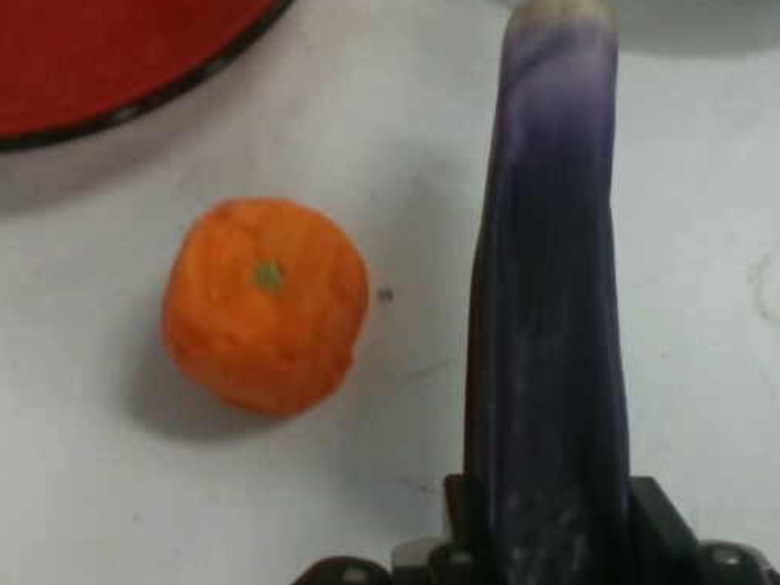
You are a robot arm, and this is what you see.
> Could you work out how the small orange @ (266, 307) must move to reach the red plate @ (53, 53), in terms of the camera's left/right, up/down and forward/back? No need to be exact.
0.08 meters to the left, 0.09 meters up, 0.06 meters forward
> Which way along the image's horizontal axis does the long purple eggplant need to go to meet the small orange @ (266, 307)? Reply with left or right.
Left
> To place the red plate @ (53, 53) at the long purple eggplant, would a person move it down or up in the picture?
Down
